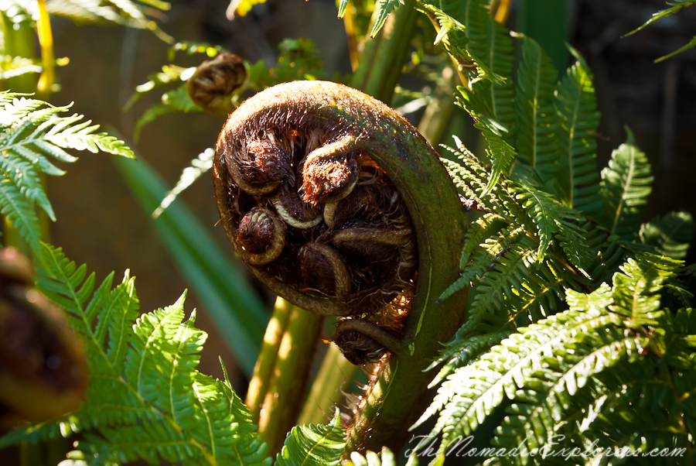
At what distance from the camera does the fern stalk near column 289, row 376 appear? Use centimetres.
about 28.5 centimetres

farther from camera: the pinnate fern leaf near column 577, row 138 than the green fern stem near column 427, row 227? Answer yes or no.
yes

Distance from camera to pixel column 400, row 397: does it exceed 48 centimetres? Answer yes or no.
no

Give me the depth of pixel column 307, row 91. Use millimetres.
about 214 millimetres

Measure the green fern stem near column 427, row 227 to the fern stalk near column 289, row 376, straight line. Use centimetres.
about 10.5 centimetres

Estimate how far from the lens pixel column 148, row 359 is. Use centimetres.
about 19.7 centimetres

